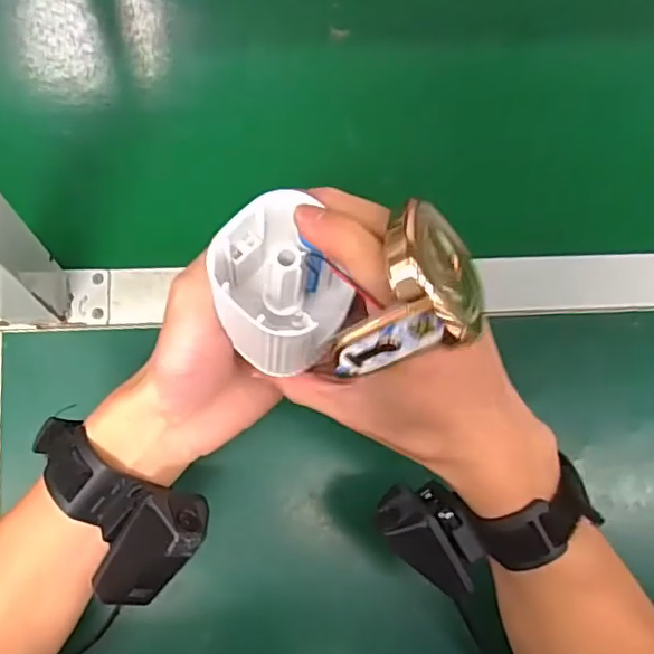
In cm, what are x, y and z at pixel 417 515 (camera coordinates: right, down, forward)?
(4.2, 9.5, 32.9)

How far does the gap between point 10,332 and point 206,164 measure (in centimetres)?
19.1

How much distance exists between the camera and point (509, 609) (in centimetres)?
36.9

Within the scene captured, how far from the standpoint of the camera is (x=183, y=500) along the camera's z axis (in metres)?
0.296

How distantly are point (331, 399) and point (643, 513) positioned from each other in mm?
285

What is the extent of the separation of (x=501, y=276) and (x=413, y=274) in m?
0.321

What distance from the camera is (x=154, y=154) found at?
19.31 inches

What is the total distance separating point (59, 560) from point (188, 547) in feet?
0.278

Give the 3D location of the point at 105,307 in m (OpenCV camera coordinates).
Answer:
(-0.157, -0.012, 0.441)

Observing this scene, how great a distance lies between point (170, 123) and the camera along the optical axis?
0.496 meters

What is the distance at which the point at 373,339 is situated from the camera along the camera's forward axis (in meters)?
0.245

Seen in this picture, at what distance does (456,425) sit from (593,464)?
0.753 feet

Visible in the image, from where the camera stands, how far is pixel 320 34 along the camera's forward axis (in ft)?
1.718

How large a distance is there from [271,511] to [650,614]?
0.760ft

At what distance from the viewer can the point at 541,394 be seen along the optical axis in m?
0.476

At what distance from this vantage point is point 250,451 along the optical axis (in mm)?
467

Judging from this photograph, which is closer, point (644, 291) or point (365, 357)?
point (365, 357)

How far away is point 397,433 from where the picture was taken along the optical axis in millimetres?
301

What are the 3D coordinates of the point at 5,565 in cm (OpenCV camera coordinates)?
(-16.7, 12.3, 31.0)
